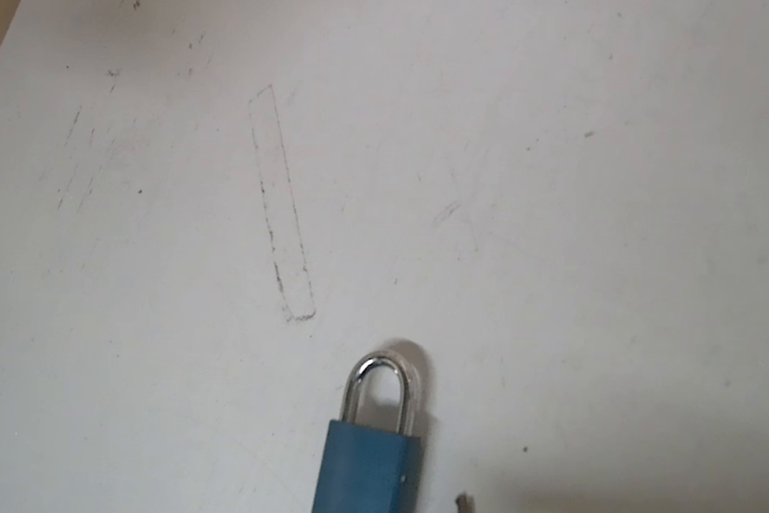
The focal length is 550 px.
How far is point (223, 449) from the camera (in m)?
0.17
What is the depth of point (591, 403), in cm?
11.5
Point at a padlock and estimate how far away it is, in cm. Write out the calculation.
Location: (367, 484)
Opposite edges: (326, 438), (419, 457)
Size in the image = sqrt((419 - 326)**2 + (457 - 438)**2) = 95 px
Physical size ~ 2.4 cm
Distance from the camera = focal length * physical size / size in the image = 550 * 2.4 / 95 = 13.9 cm
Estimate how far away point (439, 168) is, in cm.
15.1
